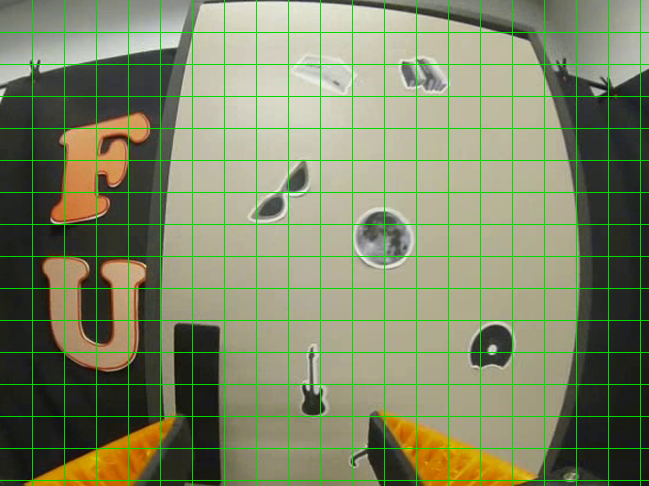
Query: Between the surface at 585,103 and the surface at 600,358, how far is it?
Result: approx. 88.8cm
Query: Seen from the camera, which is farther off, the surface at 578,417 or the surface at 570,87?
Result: the surface at 570,87
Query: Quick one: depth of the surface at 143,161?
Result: approx. 90.7cm
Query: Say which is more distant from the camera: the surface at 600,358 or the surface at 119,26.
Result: the surface at 119,26
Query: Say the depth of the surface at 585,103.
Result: approx. 95.9cm
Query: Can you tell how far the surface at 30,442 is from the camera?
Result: approx. 71.8cm
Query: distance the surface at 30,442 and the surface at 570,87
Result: approx. 212.2cm
